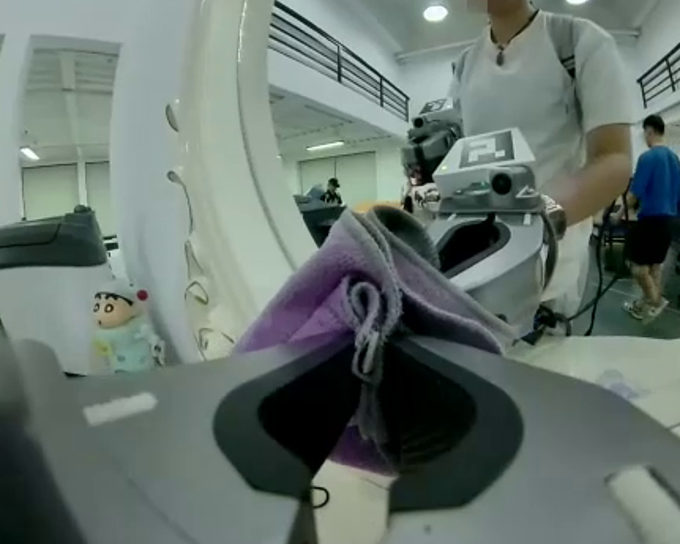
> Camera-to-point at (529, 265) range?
119 millimeters
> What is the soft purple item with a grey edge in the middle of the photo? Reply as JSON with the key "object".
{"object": "cloth"}
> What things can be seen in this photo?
A purple cloth, gripper jaws, a mirror-like frame with a pale rim, a small cartoon figure, another hand-held device, people and black railings.
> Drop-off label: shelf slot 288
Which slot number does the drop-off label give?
Slot 288
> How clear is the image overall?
It is somewhat soft and low in detail, with a wide-angle look.
